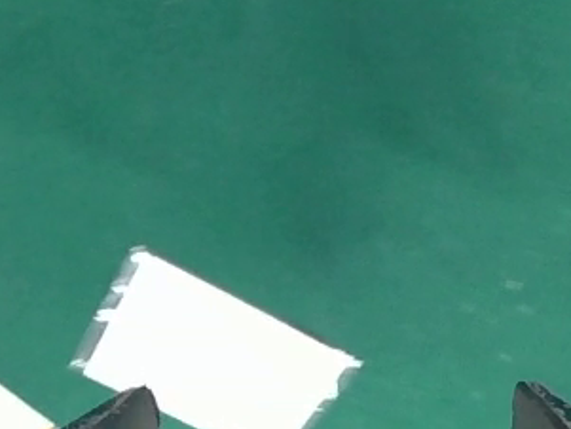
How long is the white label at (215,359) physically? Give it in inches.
2.9
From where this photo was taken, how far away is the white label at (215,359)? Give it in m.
0.223
